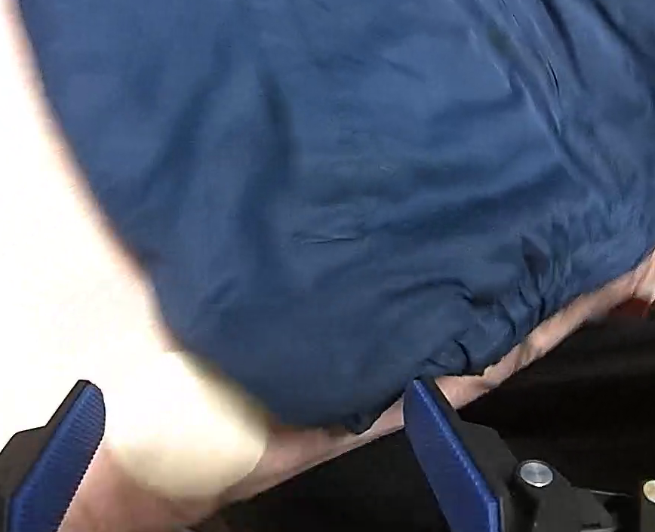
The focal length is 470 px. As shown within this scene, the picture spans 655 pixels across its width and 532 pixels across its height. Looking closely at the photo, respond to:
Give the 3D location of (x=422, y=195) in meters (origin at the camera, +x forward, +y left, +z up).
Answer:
(0.193, -0.041, 0.029)

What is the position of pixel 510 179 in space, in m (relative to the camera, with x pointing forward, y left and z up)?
(0.205, -0.087, 0.039)

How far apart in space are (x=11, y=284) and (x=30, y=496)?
0.142 m

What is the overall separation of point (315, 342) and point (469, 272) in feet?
0.229

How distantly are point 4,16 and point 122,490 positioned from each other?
0.840ft

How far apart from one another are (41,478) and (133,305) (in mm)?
126

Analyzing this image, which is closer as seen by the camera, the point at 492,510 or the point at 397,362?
the point at 492,510

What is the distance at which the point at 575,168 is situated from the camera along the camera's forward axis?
0.218m

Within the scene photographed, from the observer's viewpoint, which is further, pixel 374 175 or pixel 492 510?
pixel 374 175

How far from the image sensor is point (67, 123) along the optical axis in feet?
0.564

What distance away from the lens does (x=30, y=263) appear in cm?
17.6

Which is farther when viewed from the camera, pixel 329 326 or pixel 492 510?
pixel 329 326

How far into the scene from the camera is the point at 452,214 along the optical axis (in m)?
0.194

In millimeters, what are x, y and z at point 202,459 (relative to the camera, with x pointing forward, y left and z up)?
(189, 53, -87)

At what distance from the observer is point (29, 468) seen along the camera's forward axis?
0.069 metres

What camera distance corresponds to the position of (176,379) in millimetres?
191

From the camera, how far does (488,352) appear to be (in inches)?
7.27

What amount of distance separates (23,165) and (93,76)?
0.179ft

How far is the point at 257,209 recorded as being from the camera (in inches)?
7.05

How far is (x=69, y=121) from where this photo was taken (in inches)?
6.77

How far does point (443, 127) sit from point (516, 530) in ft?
0.567
